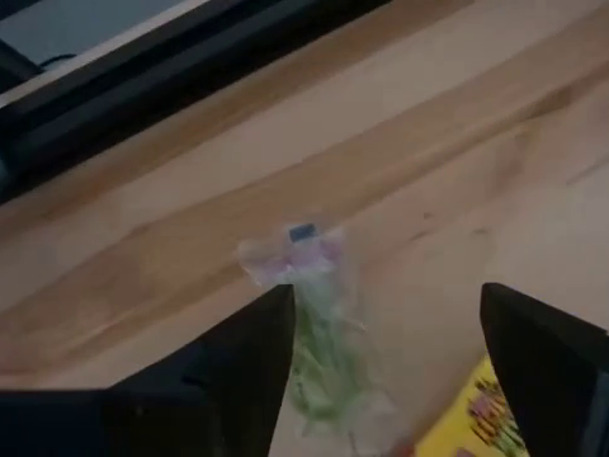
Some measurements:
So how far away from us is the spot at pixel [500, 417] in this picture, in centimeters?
12.1 cm
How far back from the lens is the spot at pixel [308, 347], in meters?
0.141 m
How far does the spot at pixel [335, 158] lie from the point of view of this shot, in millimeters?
150 mm
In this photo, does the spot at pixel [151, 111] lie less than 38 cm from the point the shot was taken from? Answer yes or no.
yes
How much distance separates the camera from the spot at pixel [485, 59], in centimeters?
14.8 cm
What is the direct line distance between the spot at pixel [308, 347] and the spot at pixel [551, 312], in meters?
0.082 m
